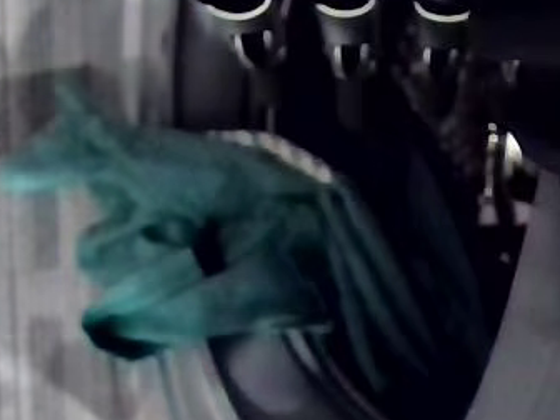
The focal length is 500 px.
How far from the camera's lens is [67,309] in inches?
23.76

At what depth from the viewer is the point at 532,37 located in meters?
0.052

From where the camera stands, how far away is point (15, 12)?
0.580 m

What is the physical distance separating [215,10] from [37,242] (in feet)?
1.730

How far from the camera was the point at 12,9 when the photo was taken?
1.897 ft

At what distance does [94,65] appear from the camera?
60.0 cm

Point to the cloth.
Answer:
[177, 242]

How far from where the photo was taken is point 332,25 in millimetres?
128

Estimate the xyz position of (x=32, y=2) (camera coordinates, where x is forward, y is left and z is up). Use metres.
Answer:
(0.584, 0.242, 0.210)

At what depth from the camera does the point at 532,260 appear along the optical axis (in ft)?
0.322

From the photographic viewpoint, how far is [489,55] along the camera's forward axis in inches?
2.45

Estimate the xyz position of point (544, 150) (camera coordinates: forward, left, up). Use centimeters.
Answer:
(5.4, -3.0, 0.7)
